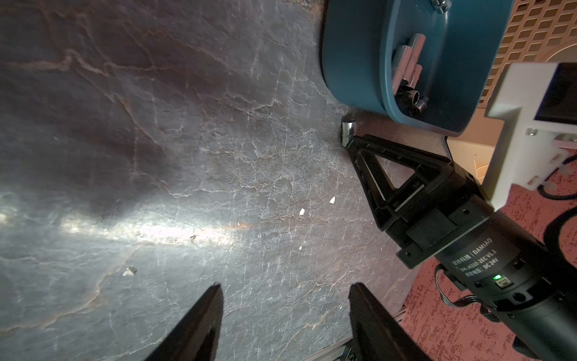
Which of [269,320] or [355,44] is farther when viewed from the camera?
[269,320]

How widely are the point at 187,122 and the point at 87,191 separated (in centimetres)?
5.9

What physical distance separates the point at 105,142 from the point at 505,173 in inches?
9.11

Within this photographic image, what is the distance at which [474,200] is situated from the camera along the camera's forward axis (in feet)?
0.401

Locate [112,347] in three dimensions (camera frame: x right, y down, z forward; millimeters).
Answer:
(-115, 104, 133)

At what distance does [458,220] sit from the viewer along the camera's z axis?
0.127 meters

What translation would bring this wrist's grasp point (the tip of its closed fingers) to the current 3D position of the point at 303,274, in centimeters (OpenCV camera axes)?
(2.2, 5.9, 15.3)

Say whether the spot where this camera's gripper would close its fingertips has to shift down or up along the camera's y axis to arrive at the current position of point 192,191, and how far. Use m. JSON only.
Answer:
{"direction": "up", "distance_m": 0.043}

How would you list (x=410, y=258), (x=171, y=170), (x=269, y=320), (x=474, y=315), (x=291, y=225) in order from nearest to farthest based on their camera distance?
(x=171, y=170)
(x=410, y=258)
(x=291, y=225)
(x=269, y=320)
(x=474, y=315)

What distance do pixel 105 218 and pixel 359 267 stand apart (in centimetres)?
35.1

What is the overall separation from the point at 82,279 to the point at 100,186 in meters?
0.051

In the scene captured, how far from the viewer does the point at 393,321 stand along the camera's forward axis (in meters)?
0.070

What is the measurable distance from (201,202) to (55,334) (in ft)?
0.328

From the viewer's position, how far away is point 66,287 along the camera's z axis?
0.109 m

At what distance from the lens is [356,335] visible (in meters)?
0.087

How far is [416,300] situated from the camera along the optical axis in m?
0.693

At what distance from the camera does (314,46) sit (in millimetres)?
162

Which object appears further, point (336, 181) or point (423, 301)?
point (423, 301)

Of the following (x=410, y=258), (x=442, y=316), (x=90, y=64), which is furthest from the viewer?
(x=442, y=316)

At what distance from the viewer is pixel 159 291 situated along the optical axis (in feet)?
0.465

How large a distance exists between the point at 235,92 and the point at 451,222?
0.161 metres

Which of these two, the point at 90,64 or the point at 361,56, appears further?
the point at 361,56

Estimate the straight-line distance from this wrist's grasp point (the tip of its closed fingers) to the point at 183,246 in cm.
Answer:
8.7

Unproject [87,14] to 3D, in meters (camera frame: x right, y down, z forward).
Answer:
(-0.085, -0.066, 0.086)

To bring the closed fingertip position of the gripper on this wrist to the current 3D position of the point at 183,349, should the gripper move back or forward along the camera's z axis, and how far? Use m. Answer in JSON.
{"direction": "back", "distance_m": 0.034}

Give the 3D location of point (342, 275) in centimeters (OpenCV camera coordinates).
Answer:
(8.8, 14.0, 31.6)

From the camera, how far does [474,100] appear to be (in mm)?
257
